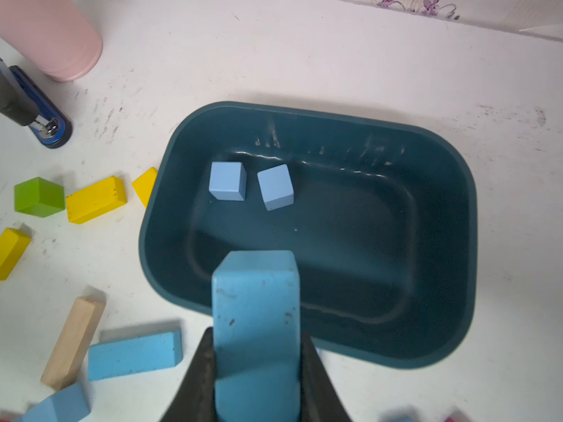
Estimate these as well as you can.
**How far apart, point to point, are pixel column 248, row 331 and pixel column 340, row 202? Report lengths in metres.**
Approximately 0.190 metres.

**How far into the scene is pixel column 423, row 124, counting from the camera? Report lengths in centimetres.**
Approximately 26.8 centimetres.

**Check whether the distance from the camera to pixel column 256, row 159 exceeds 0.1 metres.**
Yes.

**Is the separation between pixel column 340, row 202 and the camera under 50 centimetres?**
Yes.

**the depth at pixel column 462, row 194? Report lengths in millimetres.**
Approximately 188 millimetres.

